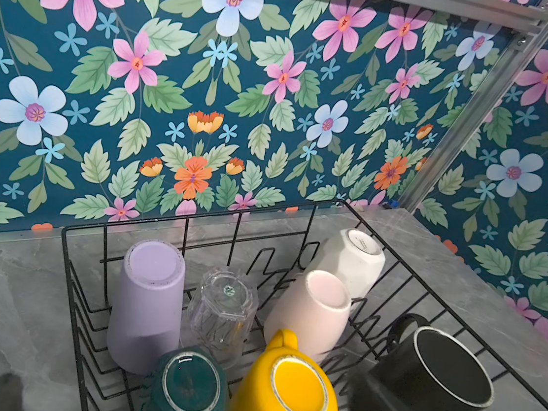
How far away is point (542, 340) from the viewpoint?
711 mm

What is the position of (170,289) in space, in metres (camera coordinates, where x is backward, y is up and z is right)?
(-0.296, -0.074, -0.097)

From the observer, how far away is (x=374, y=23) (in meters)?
0.577

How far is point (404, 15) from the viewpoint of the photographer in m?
0.596

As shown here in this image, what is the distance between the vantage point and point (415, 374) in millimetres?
386

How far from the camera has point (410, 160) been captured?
34.15 inches

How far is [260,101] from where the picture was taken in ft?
1.826

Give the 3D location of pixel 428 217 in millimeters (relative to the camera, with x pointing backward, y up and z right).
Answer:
(-939, -28, 359)

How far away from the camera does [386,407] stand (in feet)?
0.281

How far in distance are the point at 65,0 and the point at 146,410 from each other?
0.404 m

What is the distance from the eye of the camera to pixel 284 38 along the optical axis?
510 mm

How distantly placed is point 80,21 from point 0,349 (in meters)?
0.373

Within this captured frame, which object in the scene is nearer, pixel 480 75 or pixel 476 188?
pixel 480 75

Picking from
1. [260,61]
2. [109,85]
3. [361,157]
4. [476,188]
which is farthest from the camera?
[476,188]

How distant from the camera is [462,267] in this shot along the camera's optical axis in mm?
799

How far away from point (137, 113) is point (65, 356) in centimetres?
31.8

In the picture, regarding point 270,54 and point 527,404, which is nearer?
point 270,54

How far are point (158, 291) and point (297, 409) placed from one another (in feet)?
0.488

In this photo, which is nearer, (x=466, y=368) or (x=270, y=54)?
(x=466, y=368)

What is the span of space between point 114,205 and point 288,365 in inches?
14.72

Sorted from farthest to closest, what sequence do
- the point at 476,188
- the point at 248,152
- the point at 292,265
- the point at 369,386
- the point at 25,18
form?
the point at 476,188 → the point at 248,152 → the point at 292,265 → the point at 25,18 → the point at 369,386

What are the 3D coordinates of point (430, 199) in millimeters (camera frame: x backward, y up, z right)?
(-933, 13, 361)

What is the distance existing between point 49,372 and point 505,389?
25.10 inches
